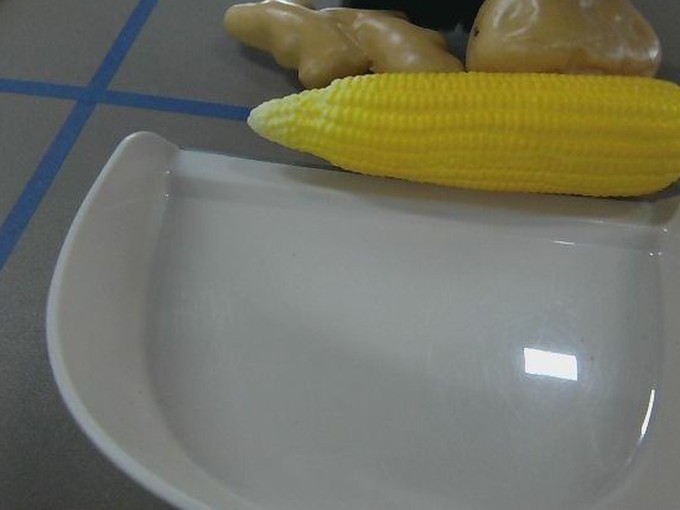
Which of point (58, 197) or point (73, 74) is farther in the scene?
point (73, 74)

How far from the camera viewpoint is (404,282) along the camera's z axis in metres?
0.228

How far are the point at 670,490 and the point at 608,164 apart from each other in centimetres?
12.1

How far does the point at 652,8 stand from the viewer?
0.343 metres

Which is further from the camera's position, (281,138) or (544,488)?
(281,138)

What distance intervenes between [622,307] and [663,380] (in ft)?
0.102

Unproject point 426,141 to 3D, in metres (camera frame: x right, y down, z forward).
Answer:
(0.034, -0.045, 0.228)

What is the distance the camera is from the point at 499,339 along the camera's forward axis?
0.215m

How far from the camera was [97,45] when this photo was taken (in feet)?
1.034

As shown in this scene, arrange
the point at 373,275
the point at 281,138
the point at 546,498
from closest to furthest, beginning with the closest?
the point at 546,498, the point at 373,275, the point at 281,138

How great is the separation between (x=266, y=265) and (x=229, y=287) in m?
0.017

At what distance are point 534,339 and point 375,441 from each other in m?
0.072

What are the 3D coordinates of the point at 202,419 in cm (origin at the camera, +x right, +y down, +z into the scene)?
(-4.7, 5.6, 19.8)

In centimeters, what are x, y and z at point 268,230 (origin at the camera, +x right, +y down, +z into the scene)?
(-3.0, -1.0, 24.2)

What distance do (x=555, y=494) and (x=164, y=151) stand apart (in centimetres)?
21.1

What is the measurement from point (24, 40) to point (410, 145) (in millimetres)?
229

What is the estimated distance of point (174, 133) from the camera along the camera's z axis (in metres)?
0.278

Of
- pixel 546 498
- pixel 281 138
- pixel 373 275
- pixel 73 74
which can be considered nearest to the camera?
pixel 546 498

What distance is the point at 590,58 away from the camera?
23.2cm

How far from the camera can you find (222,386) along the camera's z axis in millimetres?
204

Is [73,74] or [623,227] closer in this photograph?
[623,227]

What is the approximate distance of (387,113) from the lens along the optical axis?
22.9 centimetres

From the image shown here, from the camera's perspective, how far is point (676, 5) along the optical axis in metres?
0.345
